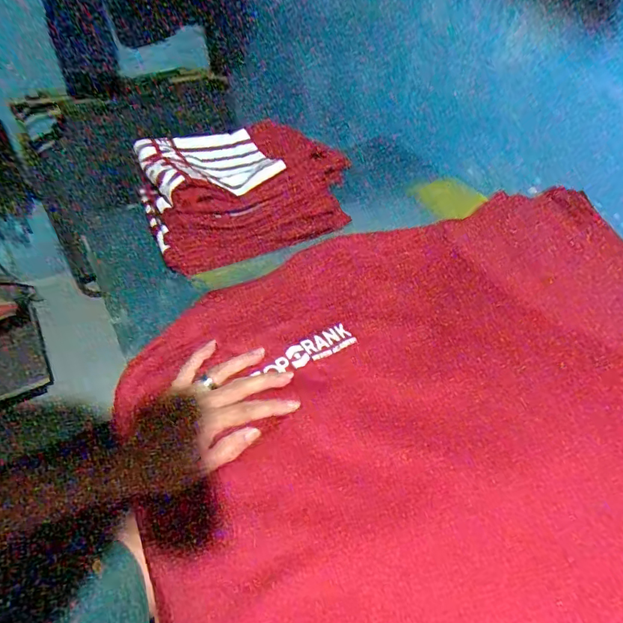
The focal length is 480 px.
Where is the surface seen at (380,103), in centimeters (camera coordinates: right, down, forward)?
(8.5, -25.7, 58.8)

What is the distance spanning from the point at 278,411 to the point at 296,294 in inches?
8.81

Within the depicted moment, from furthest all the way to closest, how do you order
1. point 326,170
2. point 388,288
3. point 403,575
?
point 326,170 > point 388,288 > point 403,575

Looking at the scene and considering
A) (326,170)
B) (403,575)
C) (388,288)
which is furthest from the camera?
(326,170)

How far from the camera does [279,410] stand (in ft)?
1.639

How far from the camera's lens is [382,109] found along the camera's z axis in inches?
23.89

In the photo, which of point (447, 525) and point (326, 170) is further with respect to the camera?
point (326, 170)

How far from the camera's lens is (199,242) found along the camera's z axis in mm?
769

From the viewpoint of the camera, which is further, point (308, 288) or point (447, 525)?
point (308, 288)

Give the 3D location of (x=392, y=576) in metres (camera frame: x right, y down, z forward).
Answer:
(0.090, 0.295, 0.528)

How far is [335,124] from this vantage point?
63.3 centimetres

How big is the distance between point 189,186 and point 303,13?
412 millimetres

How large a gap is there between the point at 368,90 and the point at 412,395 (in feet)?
1.180

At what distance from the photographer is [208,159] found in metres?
0.861

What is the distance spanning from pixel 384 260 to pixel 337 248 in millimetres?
68

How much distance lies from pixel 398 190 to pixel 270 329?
32.8 centimetres

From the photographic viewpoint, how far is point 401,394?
1.862 feet

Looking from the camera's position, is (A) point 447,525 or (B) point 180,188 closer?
(A) point 447,525

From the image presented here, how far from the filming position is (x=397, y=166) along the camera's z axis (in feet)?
2.451

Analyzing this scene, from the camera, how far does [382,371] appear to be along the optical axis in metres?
0.572

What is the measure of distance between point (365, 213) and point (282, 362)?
1.314 feet

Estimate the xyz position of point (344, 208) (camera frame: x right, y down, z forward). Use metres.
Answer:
(0.058, -0.180, 0.833)

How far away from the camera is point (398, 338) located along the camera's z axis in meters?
0.582
